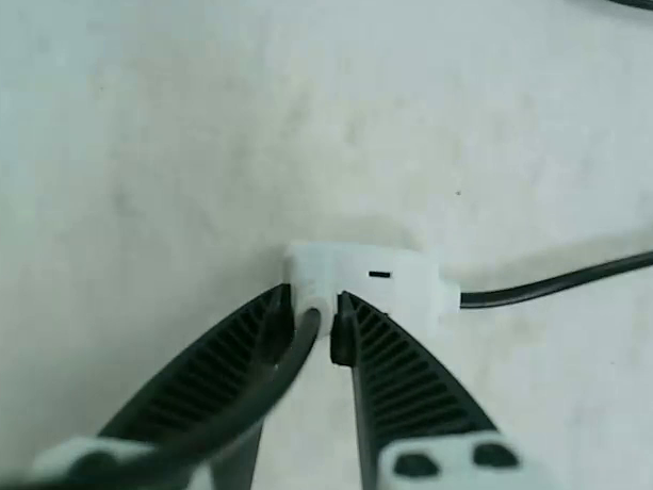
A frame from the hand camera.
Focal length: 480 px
Input: What's the camera's distance to point x=18, y=133, in cm?
Output: 17.5 centimetres
Input: Less than 40 centimetres from the camera: is that where point x=111, y=62 is? Reply YES or NO.
Output: YES
Input: Please give distance of point x=111, y=62 from point x=464, y=240. Measure in cm.
Output: 14.1 centimetres
